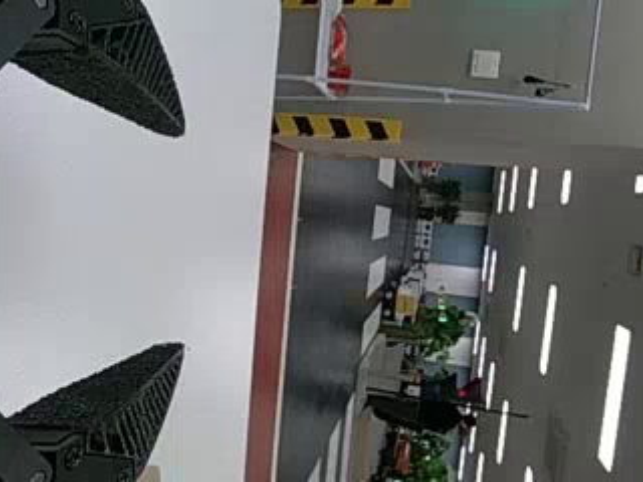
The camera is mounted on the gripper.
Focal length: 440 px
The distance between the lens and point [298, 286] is 3.43 metres.
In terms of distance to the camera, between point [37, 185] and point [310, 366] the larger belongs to point [310, 366].
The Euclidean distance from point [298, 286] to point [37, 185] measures 3.14 metres.
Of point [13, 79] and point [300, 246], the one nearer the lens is point [13, 79].
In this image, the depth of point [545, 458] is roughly 5.39 metres.
